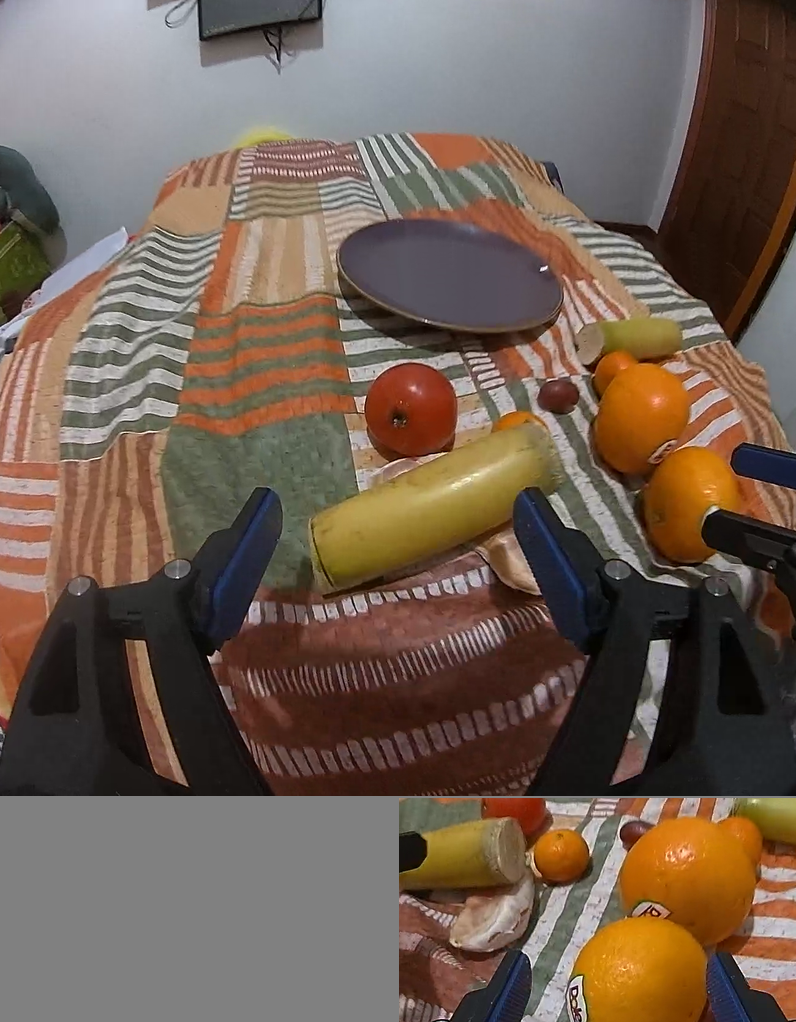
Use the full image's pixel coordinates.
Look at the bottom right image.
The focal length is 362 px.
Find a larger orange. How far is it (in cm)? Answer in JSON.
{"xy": [688, 877], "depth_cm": 15.3}
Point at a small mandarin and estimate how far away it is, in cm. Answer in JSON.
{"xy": [563, 855], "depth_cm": 21.0}
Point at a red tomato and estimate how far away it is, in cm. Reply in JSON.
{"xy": [514, 802], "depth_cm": 23.3}
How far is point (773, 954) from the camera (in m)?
0.172
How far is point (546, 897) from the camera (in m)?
0.214
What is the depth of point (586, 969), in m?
0.126
